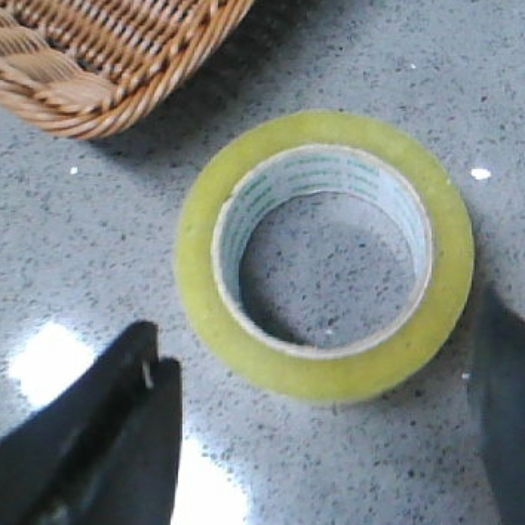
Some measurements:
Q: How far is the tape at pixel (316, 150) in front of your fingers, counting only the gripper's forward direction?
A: 17.1 centimeters.
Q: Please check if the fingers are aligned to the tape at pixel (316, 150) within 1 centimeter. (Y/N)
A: N
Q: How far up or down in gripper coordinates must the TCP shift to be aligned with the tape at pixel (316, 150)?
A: Down by 2.2 centimeters.
